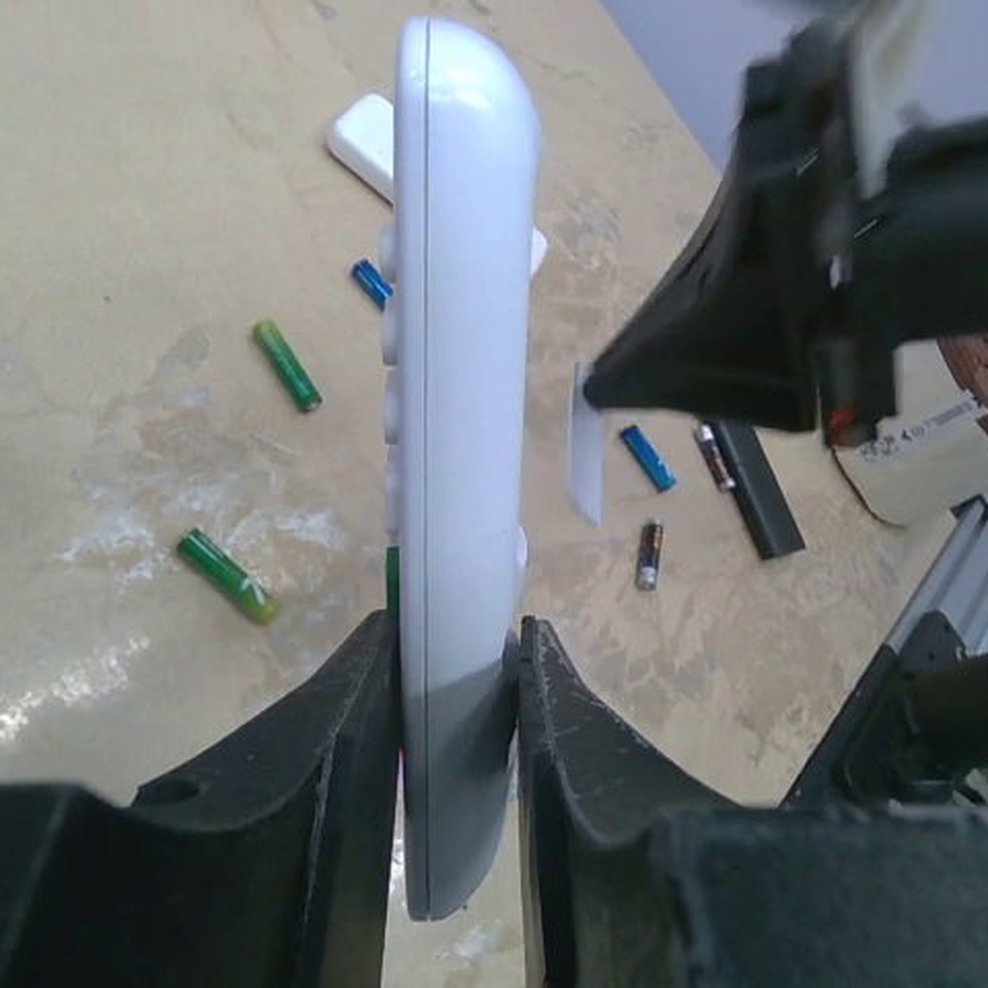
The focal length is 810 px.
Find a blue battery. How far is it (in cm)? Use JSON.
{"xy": [630, 433], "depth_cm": 46.4}
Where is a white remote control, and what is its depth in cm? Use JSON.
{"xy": [466, 118], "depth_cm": 9.2}
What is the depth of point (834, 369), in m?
0.223
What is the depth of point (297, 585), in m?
0.314
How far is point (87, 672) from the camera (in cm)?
26.0
